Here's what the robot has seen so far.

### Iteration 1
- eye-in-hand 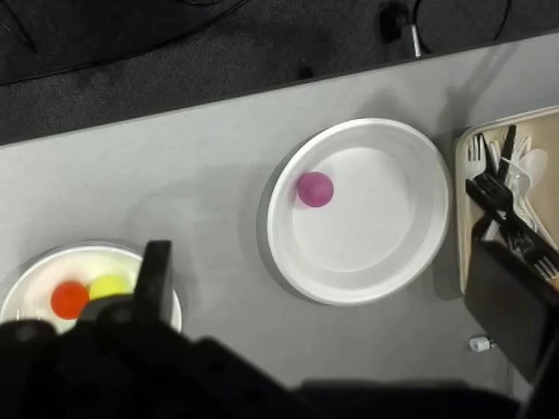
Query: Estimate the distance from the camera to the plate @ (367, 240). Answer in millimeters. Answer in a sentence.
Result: Seen from the camera, the plate @ (367, 240) lies at a depth of 682 millimetres.
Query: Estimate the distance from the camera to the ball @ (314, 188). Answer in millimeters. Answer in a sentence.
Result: The distance between the lens and the ball @ (314, 188) is 603 millimetres.
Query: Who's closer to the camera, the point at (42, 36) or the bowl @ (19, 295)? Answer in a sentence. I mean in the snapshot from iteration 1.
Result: Looking at the point at (42, 36) and the bowl @ (19, 295), what sits nearer the lens is the bowl @ (19, 295).

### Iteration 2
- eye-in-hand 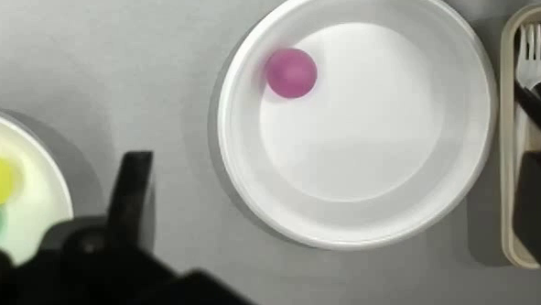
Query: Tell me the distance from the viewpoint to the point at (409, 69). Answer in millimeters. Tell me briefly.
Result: The camera depth at the point at (409, 69) is 563 millimetres.
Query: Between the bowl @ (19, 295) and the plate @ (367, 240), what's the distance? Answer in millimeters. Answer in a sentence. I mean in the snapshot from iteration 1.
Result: The distance of the bowl @ (19, 295) from the plate @ (367, 240) is about 398 millimetres.

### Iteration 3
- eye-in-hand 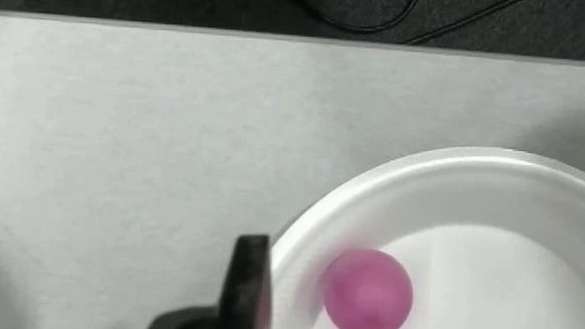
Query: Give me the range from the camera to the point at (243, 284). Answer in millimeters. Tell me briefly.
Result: The point at (243, 284) sits 133 millimetres from the camera.
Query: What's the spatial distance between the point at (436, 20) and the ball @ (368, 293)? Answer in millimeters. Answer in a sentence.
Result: The vector from the point at (436, 20) to the ball @ (368, 293) has a length of 829 millimetres.

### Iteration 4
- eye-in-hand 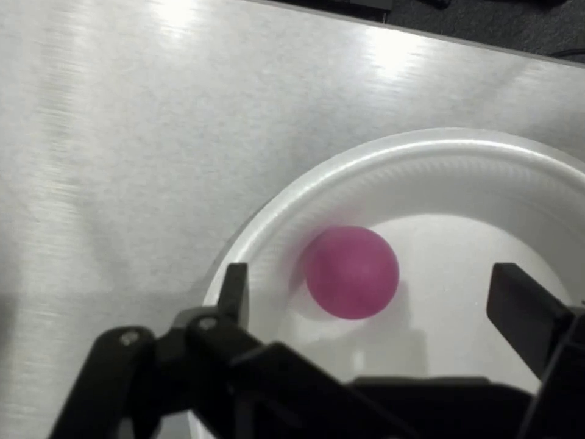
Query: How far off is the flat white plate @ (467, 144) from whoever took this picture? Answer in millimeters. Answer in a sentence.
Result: The camera is separated from the flat white plate @ (467, 144) by 189 millimetres.
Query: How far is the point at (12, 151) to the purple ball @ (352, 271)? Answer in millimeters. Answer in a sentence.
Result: In the real scene, the point at (12, 151) and the purple ball @ (352, 271) are separated by 160 millimetres, point to point.
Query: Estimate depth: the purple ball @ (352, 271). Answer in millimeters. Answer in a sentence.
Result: Relative to the camera, the purple ball @ (352, 271) sits at a depth of 182 millimetres.
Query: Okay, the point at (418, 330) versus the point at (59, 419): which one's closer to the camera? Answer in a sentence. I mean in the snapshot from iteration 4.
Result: When the point at (418, 330) and the point at (59, 419) are compared by distance to the camera, the closer is the point at (59, 419).
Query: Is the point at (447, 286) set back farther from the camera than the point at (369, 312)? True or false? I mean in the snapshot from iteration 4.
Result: true

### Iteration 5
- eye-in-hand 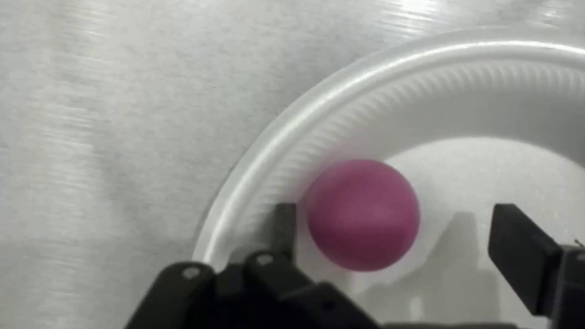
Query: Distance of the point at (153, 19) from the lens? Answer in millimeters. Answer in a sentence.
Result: The distance between the lens and the point at (153, 19) is 174 millimetres.
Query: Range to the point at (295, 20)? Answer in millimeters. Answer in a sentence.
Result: Judging by eye, the point at (295, 20) is 175 millimetres from the camera.
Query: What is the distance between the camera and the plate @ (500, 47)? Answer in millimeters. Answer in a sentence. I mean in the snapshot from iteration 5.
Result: The camera sees the plate @ (500, 47) at a depth of 154 millimetres.
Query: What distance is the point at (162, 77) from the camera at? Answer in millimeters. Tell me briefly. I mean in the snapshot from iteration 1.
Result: The camera depth at the point at (162, 77) is 1256 millimetres.

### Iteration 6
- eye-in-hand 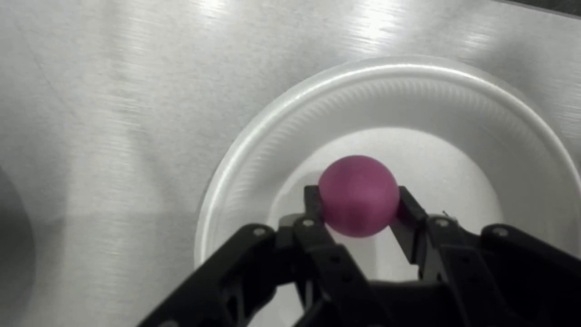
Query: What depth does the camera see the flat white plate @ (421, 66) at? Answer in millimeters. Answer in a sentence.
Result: The distance from the camera to the flat white plate @ (421, 66) is 176 millimetres.
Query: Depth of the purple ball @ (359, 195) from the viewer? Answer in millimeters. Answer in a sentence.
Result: Relative to the camera, the purple ball @ (359, 195) sits at a depth of 146 millimetres.
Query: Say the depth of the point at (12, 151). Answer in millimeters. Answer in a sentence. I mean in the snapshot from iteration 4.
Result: The distance from the camera to the point at (12, 151) is 199 millimetres.
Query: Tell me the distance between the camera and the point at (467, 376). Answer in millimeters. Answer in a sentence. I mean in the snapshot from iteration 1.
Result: From the lens, the point at (467, 376) is about 819 millimetres away.
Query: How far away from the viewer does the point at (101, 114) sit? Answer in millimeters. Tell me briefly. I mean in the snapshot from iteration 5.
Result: The point at (101, 114) sits 176 millimetres from the camera.
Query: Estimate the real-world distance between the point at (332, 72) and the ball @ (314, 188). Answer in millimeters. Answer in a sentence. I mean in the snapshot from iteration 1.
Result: The distance from the point at (332, 72) to the ball @ (314, 188) is 854 millimetres.
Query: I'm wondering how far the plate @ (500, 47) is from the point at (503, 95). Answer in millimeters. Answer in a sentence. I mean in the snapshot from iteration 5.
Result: The distance of the point at (503, 95) from the plate @ (500, 47) is about 19 millimetres.
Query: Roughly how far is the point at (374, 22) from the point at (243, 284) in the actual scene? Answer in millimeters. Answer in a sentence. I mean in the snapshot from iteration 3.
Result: Between the point at (374, 22) and the point at (243, 284), the distance is 980 millimetres.
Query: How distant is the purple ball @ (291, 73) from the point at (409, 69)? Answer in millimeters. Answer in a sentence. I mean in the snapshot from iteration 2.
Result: The point at (409, 69) and the purple ball @ (291, 73) sit about 109 millimetres from each other.
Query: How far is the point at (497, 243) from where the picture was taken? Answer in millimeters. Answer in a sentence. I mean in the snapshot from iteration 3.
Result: The distance between the lens and the point at (497, 243) is 348 millimetres.
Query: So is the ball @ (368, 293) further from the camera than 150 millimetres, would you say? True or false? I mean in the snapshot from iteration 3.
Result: true
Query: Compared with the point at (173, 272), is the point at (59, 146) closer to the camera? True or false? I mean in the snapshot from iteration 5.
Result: false
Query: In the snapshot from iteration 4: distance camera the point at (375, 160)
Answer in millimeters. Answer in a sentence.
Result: The image puts the point at (375, 160) at a depth of 186 millimetres.
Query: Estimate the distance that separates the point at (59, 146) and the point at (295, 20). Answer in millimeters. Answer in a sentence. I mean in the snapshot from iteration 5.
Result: The real-world distance between the point at (59, 146) and the point at (295, 20) is approximately 104 millimetres.
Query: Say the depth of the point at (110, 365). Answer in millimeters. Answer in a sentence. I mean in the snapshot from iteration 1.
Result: From where the picture was taken, the point at (110, 365) is about 109 millimetres away.
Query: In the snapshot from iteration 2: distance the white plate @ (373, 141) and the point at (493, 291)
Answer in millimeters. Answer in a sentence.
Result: A string stretched from the white plate @ (373, 141) to the point at (493, 291) would measure 193 millimetres.
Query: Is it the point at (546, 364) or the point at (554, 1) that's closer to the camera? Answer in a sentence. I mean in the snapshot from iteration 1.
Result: Of the point at (546, 364) and the point at (554, 1), the lower depth value goes to the point at (546, 364).
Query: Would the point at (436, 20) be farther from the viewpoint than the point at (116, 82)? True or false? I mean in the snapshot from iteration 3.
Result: true
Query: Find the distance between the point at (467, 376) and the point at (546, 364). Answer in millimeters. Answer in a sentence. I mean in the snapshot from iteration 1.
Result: Measured point to point, the point at (467, 376) and the point at (546, 364) are 780 millimetres apart.
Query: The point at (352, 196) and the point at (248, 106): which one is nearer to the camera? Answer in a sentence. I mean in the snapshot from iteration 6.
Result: The nearer to the camera, of the point at (352, 196) and the point at (248, 106), is the point at (352, 196).
